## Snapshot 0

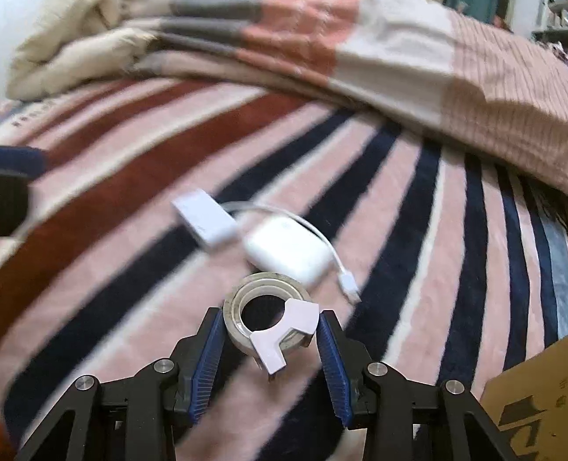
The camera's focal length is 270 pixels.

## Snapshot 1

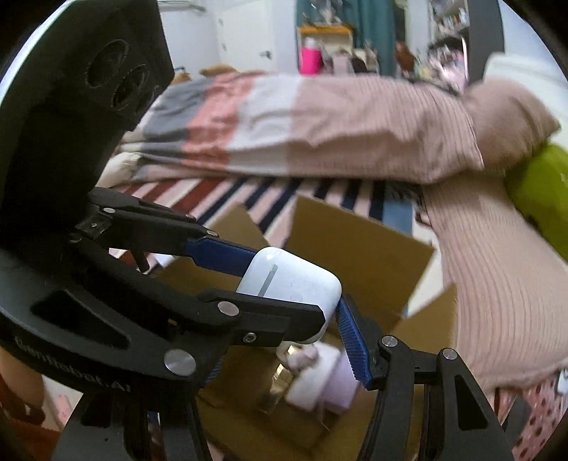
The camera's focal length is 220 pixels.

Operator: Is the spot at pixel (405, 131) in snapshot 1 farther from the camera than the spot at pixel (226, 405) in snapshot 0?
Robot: yes
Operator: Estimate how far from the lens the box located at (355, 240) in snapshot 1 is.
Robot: roughly 6.9 in
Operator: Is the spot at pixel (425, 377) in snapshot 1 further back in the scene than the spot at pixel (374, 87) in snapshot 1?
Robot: no
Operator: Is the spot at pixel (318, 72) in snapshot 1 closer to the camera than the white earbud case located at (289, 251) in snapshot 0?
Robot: no
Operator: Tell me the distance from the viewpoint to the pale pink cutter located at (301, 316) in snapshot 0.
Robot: roughly 4.2 in
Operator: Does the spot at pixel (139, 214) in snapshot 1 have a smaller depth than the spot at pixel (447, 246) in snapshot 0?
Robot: yes
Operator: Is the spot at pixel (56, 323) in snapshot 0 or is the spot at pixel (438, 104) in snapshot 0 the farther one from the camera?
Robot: the spot at pixel (438, 104) in snapshot 0
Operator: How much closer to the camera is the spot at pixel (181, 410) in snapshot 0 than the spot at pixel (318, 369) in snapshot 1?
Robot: 5.4 in
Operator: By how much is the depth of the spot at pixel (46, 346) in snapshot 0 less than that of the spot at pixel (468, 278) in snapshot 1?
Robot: 4.8 in
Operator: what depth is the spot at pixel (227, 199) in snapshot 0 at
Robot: roughly 8.3 in
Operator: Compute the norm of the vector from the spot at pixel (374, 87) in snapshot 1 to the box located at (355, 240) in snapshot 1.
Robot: roughly 18.1 in
